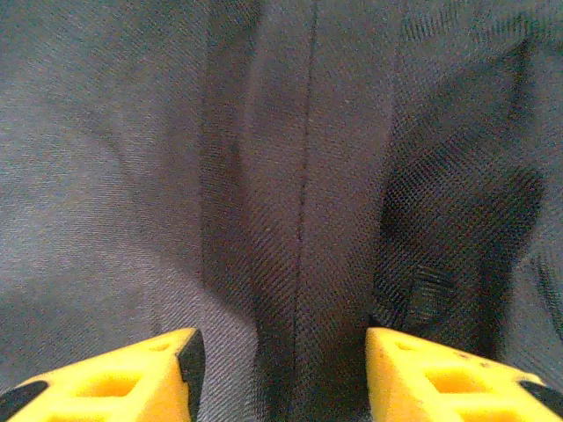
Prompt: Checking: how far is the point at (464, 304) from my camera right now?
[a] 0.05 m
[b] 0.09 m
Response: b

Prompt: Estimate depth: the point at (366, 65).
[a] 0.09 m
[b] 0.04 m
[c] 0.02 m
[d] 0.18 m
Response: a

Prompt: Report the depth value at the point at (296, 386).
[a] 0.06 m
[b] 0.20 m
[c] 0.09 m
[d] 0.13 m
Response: c

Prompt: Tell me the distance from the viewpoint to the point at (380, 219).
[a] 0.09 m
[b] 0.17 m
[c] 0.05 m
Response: a

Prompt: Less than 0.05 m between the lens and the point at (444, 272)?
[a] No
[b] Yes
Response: a

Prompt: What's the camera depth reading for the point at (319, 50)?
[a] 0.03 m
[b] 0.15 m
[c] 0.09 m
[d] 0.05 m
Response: c

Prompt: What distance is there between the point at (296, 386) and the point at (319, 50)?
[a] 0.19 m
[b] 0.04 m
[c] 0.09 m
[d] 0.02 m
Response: c

